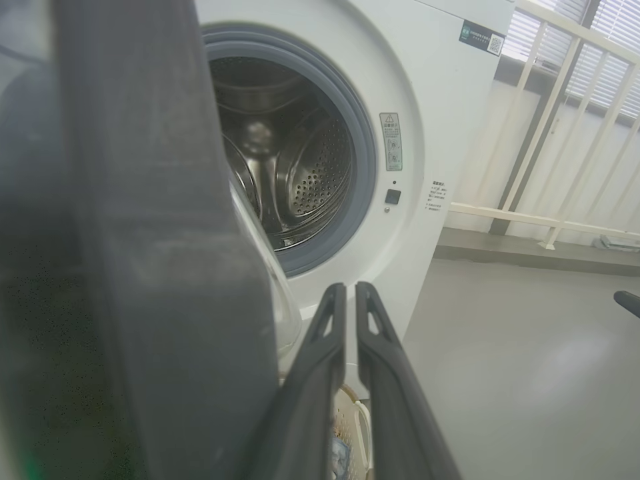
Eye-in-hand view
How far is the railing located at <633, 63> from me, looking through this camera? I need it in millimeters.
I'd estimate 1076 millimeters.
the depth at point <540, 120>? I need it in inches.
Depth: 47.5 inches.
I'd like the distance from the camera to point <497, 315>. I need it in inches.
Around 42.4 inches.
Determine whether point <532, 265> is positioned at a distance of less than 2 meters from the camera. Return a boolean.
true
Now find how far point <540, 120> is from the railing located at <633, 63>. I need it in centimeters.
Best guess: 39.6 centimeters.
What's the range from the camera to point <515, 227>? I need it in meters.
It's 1.501 meters away.
